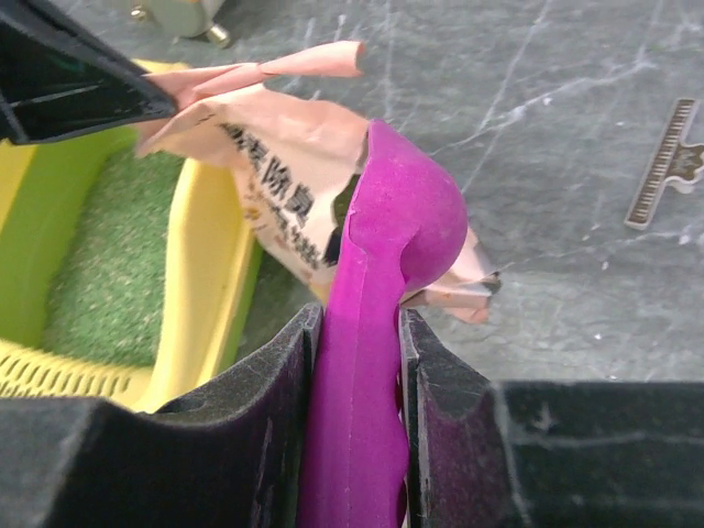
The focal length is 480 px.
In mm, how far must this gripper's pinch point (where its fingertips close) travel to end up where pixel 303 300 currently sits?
345

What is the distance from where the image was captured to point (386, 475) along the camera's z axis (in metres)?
0.10

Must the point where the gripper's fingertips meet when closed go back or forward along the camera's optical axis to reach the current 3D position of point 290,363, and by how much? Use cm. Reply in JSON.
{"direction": "back", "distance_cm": 4.0}

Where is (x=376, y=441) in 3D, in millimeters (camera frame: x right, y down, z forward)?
(6, 39, 105)

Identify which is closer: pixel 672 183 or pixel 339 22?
pixel 672 183

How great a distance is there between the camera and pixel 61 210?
0.56 meters

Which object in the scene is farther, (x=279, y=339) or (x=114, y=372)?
(x=114, y=372)

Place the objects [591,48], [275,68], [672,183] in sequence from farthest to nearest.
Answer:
[591,48], [672,183], [275,68]

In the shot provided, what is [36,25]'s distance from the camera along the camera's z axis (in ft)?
0.79

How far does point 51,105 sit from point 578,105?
1.515ft

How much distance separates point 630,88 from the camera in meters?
0.47

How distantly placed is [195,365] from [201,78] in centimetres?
23.1

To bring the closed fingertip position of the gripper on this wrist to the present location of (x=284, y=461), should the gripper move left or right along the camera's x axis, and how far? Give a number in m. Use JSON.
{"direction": "left", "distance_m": 0.019}

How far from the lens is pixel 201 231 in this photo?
15.62 inches

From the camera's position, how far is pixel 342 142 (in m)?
0.26

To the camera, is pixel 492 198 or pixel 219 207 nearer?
pixel 219 207

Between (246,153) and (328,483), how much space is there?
0.28 meters

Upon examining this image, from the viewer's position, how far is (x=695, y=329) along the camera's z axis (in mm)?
395

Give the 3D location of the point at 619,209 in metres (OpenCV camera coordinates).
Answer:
(0.257, -0.052, 0.441)

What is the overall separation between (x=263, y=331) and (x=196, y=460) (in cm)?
44.3

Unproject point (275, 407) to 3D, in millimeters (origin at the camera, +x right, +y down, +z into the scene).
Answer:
(-15, 28, 94)

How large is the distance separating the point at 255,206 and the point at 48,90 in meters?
0.17

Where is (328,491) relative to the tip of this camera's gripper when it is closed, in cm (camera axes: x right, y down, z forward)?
(-0.9, 2.9, -5.1)

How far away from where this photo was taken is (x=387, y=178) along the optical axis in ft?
0.57

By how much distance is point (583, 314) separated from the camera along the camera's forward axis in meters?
0.42

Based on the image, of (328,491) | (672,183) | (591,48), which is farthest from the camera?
(591,48)

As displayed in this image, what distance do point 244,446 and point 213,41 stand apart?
655 millimetres
